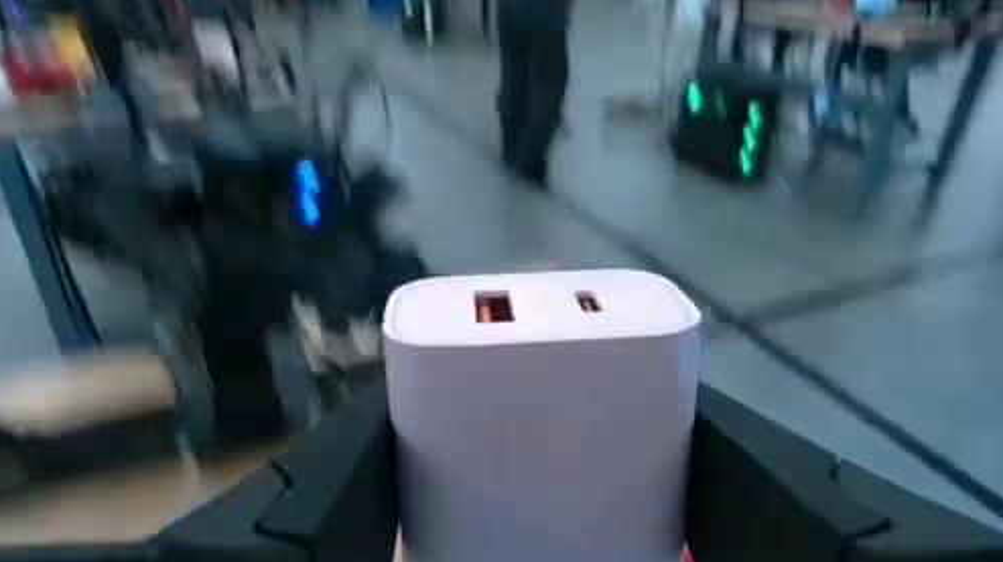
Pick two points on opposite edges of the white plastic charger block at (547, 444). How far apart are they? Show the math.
True size ≈ 3.8 cm
Edges: (398, 452), (688, 438)
Apparent size = √((688 - 398)² + (452 - 438)²) = 290 px
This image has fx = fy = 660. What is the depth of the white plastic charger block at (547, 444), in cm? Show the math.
Depth = focal length · true size / apparent size = 660 · 3.8 / 290 = 8.6 cm
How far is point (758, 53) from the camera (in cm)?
366.9
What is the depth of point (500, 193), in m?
3.42
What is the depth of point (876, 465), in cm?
175.8
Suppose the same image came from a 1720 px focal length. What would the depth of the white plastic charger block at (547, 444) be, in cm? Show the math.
Depth = focal length · true size / apparent size = 1720 · 3.8 / 290 = 22.5 cm
